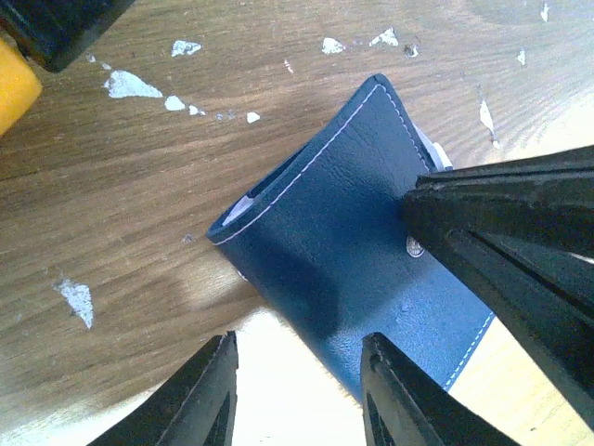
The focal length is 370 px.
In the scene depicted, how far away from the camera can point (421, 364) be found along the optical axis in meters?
0.12

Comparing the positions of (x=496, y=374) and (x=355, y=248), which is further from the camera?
(x=496, y=374)

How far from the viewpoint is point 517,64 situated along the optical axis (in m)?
0.17

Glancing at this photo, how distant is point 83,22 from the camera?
65 millimetres

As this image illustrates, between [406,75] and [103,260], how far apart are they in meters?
0.12

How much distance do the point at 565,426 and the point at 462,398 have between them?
0.318ft

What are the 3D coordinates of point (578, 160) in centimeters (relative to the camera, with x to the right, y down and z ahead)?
(6.1, -1.4, 7.8)

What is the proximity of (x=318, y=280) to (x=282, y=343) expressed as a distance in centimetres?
3.5

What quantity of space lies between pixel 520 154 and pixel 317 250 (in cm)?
13.0

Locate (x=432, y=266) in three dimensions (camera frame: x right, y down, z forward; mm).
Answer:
(46, 13, 123)

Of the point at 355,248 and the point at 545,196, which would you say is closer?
the point at 545,196

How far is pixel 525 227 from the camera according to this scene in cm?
7.6

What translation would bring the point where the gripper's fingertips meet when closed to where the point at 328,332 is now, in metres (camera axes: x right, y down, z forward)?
(0.009, -0.003, 0.013)

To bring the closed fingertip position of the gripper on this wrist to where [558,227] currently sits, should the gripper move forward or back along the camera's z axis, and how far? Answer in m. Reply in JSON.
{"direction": "back", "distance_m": 0.026}

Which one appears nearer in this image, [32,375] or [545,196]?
[545,196]

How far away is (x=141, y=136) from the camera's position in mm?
100

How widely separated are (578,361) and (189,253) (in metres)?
0.10

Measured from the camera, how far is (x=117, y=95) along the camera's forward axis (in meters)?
0.10

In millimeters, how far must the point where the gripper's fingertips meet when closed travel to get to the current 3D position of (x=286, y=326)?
30

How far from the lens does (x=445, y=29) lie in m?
0.14

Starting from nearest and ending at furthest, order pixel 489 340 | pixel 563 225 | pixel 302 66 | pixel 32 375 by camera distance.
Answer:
pixel 563 225 → pixel 32 375 → pixel 302 66 → pixel 489 340

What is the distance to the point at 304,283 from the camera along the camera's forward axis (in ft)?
0.33

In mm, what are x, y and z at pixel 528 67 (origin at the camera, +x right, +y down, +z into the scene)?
(109, -74, 168)

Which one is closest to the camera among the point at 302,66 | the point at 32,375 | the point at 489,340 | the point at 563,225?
the point at 563,225

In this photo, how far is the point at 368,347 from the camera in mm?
92

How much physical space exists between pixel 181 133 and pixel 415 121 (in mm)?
89

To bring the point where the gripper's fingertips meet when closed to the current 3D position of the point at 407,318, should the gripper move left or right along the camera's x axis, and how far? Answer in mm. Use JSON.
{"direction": "right", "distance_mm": 36}
